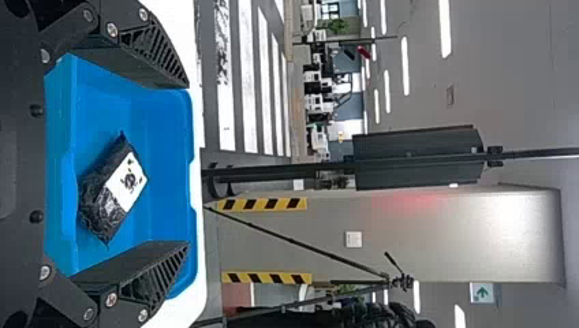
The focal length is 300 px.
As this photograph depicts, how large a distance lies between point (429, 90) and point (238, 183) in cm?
375.3

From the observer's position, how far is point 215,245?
2.546 m

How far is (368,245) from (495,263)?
3.143ft

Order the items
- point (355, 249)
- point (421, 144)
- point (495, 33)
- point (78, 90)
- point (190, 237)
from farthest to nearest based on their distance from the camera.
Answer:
point (495, 33) > point (355, 249) > point (421, 144) > point (190, 237) > point (78, 90)

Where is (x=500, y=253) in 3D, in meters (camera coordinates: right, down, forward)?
(1.579, 0.696, 2.249)

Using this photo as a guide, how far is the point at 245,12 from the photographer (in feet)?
12.206

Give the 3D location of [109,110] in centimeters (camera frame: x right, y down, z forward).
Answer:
(-26.4, -7.6, 42.3)

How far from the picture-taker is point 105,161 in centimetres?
38.4

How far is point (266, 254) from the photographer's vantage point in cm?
254.5

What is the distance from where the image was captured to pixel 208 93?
2.546 meters

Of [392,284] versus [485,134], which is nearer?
[392,284]

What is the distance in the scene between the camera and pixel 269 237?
254.6cm

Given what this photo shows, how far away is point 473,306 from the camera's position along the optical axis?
3.583m

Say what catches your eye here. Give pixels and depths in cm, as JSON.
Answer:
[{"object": "packet", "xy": [112, 189], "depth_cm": 37.3}]

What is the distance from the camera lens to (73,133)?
0.919 feet

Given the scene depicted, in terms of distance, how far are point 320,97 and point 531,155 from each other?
21.161 feet

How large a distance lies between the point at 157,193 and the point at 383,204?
214.6 centimetres

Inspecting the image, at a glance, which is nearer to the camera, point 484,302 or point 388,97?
point 484,302
